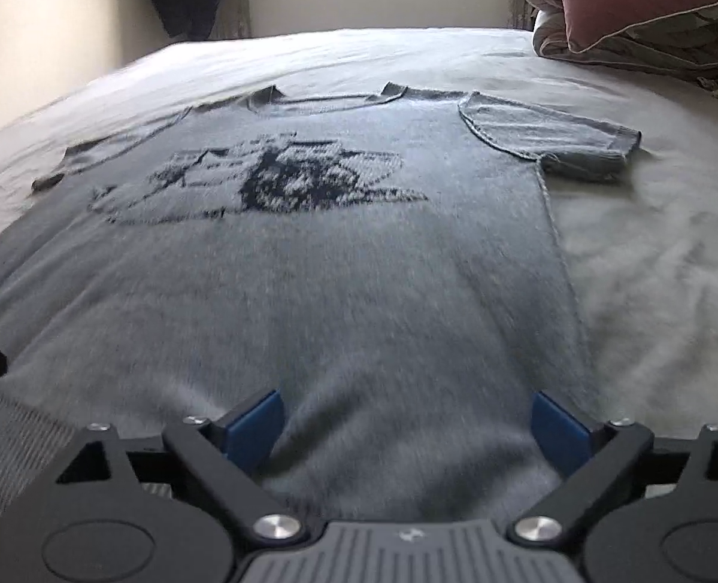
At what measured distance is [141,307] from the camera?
0.662 feet

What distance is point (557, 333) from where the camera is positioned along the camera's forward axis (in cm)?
16.1

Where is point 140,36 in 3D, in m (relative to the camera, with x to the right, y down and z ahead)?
(-1.286, -1.424, 1.991)

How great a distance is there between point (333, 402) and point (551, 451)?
2.85 inches

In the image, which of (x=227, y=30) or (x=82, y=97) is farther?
(x=227, y=30)

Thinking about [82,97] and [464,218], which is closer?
[464,218]

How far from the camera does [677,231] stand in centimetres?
21.8

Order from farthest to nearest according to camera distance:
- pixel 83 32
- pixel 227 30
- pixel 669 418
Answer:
pixel 227 30 > pixel 83 32 > pixel 669 418

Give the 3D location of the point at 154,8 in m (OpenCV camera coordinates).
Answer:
(-1.252, -1.634, 2.000)

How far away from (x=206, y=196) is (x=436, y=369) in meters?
0.212

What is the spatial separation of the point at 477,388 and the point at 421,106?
36.3 centimetres

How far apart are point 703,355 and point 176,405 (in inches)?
8.24

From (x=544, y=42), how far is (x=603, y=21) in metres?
0.201

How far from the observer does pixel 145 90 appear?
0.809 m

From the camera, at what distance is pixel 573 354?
15.2 centimetres

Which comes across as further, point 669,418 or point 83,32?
point 83,32

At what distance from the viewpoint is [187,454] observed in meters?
0.075

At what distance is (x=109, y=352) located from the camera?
7.03 inches

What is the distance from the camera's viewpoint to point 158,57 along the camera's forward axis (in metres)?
1.384

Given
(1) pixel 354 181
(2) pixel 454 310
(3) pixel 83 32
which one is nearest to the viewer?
(2) pixel 454 310

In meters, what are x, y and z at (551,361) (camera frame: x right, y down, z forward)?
(0.070, 0.026, 0.150)

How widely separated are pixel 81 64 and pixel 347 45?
164.7 cm

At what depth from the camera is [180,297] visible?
0.204 meters
